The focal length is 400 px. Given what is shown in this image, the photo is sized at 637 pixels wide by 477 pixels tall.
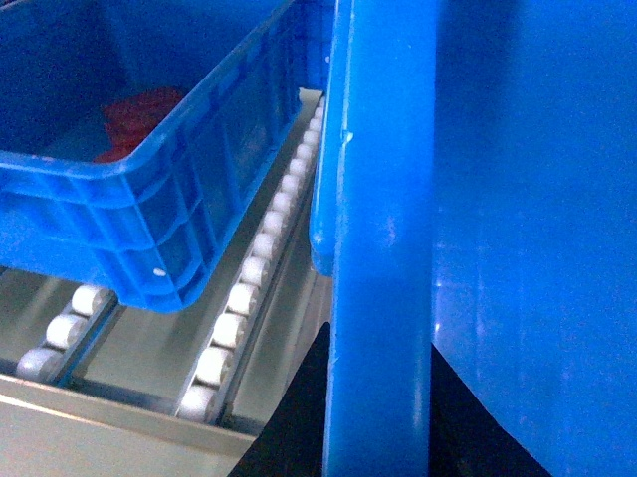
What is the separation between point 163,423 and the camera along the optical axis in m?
0.299

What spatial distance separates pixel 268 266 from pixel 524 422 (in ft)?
0.955

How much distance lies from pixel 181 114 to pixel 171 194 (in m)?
0.062

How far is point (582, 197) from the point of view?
0.213 metres

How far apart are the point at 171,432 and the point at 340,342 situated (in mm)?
295

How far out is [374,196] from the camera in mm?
67

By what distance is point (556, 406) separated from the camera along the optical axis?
204 millimetres

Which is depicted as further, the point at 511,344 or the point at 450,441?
the point at 511,344

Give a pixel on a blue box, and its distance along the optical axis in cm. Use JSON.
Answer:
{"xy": [149, 210], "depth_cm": 30.0}

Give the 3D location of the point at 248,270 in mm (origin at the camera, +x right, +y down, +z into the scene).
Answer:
(-86, 25, 423)

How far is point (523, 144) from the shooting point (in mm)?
212

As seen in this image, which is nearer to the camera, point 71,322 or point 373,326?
point 373,326

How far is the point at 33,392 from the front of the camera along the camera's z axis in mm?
321

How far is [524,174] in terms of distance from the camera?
0.217m

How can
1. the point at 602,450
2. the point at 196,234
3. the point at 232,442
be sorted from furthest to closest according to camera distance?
the point at 196,234 → the point at 232,442 → the point at 602,450

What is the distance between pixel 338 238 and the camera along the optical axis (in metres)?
0.067

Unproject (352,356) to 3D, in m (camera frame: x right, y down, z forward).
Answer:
(0.004, 0.017, 0.064)

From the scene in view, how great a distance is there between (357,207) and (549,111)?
184mm
